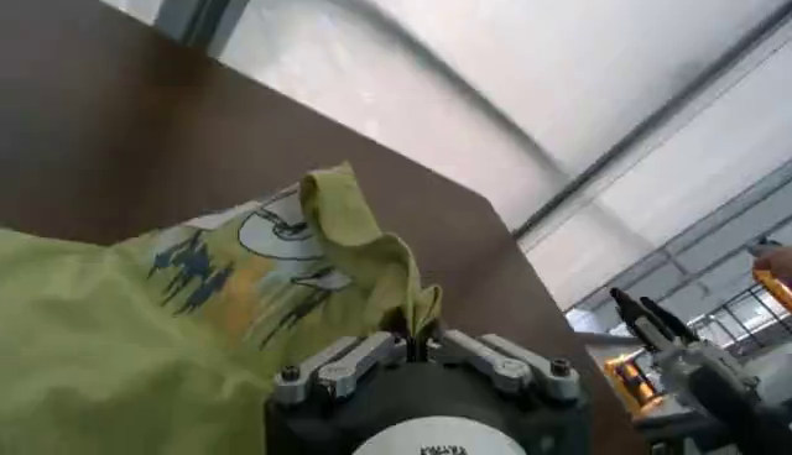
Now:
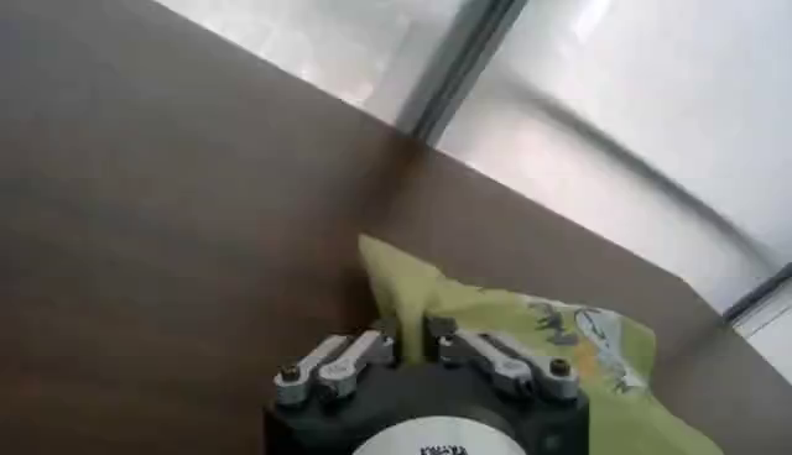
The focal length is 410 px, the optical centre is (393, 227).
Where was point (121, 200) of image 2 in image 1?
out of view
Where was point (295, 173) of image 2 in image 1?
out of view
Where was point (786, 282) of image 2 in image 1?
[564, 197]
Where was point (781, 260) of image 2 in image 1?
[563, 179]
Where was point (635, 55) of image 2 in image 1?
out of view
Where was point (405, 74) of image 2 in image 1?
out of view
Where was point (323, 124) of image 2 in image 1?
out of view
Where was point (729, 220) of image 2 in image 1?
[527, 145]
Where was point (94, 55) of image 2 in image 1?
out of view
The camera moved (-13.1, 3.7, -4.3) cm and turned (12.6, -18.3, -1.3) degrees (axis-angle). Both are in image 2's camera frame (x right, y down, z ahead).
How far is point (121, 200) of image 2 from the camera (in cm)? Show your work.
Same point in image 1: out of view, so can't triangulate
Estimated depth ≈ 23.7 cm
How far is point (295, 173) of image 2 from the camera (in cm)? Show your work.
Same point in image 1: out of view, so can't triangulate
Estimated depth ≈ 36.1 cm
